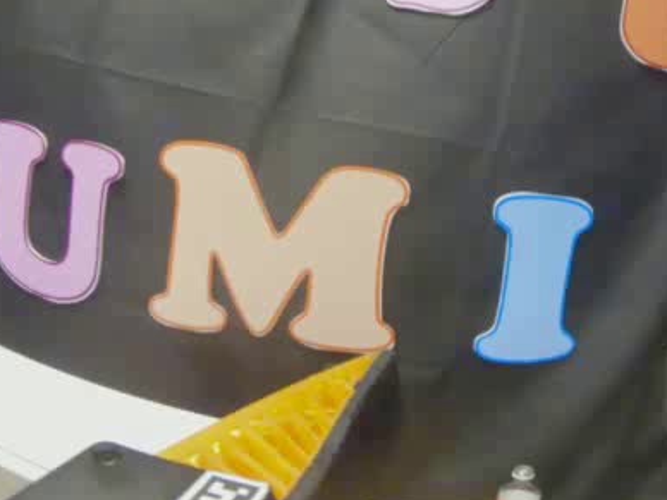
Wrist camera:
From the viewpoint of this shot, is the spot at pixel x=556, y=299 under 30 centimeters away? no
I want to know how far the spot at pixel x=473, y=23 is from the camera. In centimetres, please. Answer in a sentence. The z-distance from the camera to the spot at pixel x=473, y=23 is 81.1 centimeters.
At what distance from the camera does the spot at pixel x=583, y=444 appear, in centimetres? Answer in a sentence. From the viewpoint of this photo, the spot at pixel x=583, y=444 is 88.8 centimeters away.
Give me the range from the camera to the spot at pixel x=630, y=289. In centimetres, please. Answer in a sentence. Seen from the camera, the spot at pixel x=630, y=289 lies at a depth of 83.6 centimeters.
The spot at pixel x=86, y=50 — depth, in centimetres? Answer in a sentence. The camera depth at the spot at pixel x=86, y=50 is 83.7 centimeters.
